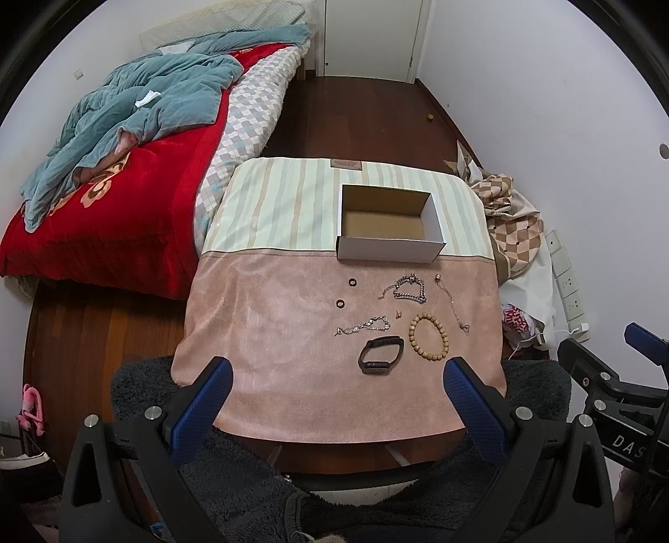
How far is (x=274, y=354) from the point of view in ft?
1.236

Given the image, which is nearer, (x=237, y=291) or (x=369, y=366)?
(x=369, y=366)

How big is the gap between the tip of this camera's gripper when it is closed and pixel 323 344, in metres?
0.266

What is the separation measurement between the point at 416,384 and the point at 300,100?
196.3 centimetres

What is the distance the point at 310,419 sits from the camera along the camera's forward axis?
1.109 feet

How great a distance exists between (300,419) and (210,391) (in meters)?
0.294

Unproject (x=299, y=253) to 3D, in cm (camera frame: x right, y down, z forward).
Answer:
(-6.6, -5.3, 45.4)

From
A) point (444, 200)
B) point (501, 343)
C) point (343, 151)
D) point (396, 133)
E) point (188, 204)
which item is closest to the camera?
point (501, 343)

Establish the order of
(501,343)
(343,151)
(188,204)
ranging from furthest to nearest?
(343,151)
(188,204)
(501,343)

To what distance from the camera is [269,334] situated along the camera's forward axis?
390 millimetres

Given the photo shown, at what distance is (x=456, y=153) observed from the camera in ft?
4.454

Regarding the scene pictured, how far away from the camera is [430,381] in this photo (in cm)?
36.9

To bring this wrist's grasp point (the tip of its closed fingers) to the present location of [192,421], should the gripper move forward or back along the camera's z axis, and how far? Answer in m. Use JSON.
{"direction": "back", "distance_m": 0.060}

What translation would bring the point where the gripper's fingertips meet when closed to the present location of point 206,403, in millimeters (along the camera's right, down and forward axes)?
(-50, 12, -48)

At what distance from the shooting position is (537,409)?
26.3 cm

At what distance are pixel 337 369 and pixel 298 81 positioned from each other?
237.1 centimetres

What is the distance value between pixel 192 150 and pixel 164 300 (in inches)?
24.37

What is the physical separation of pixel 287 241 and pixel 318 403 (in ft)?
0.937

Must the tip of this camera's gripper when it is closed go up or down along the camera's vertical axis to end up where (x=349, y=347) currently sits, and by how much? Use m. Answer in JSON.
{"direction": "down", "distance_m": 0.065}

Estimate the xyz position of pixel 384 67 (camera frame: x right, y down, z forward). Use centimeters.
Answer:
(43.8, -199.2, 171.2)

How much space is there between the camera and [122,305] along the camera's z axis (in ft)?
2.703

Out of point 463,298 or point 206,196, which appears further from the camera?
point 206,196

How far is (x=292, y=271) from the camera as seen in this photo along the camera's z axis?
0.438 meters

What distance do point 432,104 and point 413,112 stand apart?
0.299 metres

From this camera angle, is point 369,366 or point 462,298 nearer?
point 369,366

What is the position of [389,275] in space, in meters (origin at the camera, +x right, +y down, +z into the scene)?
(0.093, -0.014, 0.445)

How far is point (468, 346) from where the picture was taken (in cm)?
39.4
